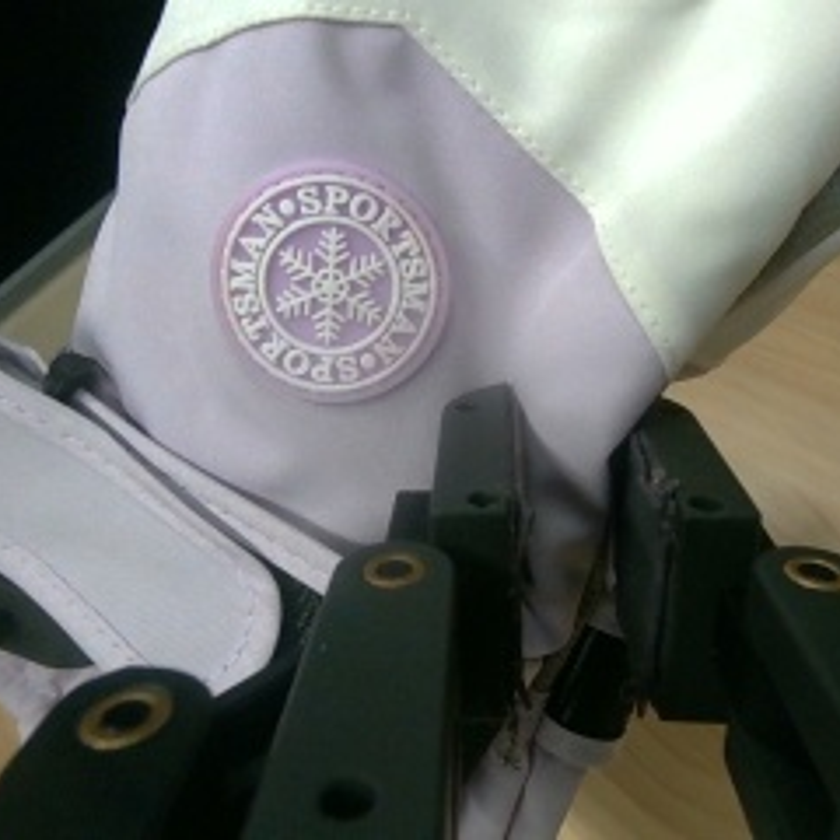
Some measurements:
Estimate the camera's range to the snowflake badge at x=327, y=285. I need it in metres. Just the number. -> 0.094
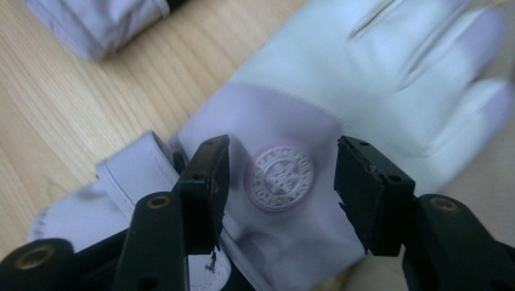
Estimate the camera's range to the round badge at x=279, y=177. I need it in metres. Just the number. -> 0.123
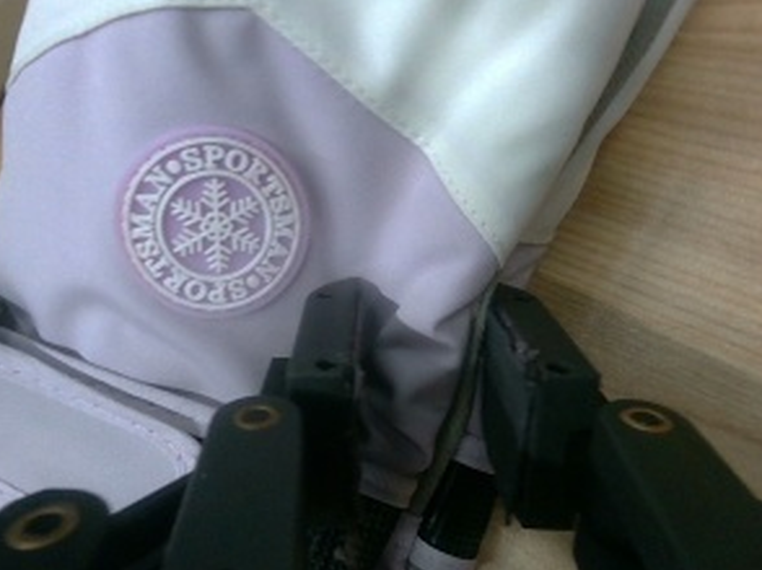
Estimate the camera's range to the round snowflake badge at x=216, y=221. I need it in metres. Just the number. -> 0.095
